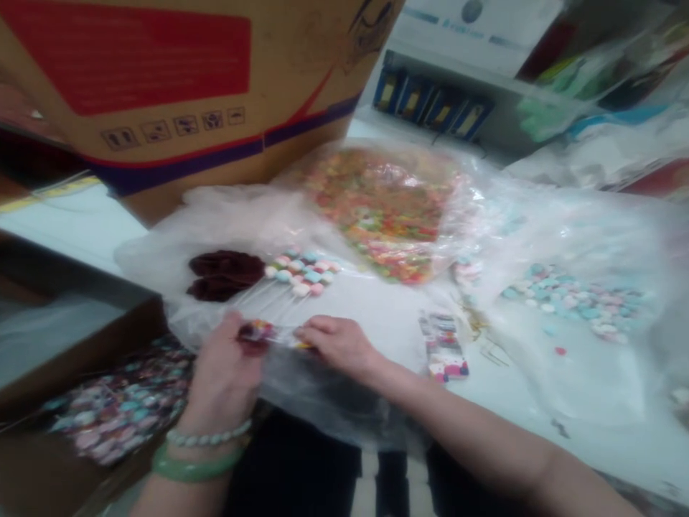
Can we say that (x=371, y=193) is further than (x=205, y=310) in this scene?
Yes

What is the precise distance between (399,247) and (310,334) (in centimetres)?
32.0

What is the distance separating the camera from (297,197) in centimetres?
48.1

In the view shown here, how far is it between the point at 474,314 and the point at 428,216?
1.126 feet

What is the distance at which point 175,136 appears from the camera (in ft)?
1.045

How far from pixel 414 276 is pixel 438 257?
0.071m

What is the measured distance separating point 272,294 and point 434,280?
34.0 centimetres

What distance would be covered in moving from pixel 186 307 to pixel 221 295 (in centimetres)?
5.8

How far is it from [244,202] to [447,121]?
1.166 m

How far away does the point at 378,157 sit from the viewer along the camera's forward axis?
615 mm

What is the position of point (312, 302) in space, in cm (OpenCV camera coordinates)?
(-5.6, 10.2, 40.6)

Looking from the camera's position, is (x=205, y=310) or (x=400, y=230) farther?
(x=400, y=230)

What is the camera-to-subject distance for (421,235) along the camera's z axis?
56.6 cm

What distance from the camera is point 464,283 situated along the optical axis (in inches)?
19.61

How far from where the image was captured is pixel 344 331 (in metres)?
0.267

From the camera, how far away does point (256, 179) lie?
0.531m

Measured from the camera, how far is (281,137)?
493 millimetres

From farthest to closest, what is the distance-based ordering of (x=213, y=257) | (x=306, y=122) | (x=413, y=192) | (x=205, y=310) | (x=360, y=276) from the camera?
(x=413, y=192), (x=306, y=122), (x=360, y=276), (x=213, y=257), (x=205, y=310)

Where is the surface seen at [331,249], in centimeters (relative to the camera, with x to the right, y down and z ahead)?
(-2.6, -2.5, 50.5)

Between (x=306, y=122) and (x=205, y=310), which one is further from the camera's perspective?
(x=306, y=122)

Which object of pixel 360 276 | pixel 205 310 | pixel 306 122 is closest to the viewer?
pixel 205 310

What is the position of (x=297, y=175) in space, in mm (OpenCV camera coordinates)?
(-109, -259, 551)

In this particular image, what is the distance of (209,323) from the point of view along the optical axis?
0.346 metres
